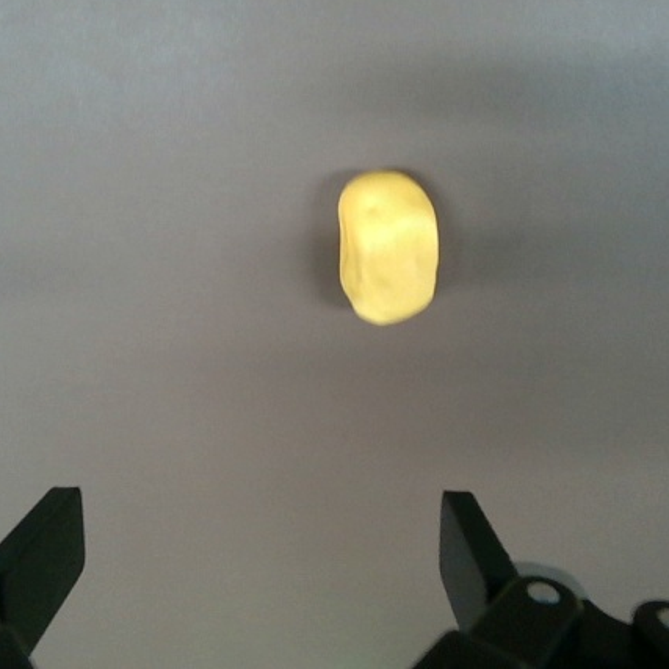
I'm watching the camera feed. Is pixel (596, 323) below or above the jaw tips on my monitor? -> above
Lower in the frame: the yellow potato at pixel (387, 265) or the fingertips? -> the fingertips
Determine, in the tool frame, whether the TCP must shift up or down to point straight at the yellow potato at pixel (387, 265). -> up
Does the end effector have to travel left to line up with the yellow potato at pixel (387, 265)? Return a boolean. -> false
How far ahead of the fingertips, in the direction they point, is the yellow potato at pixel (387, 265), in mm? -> 168 mm
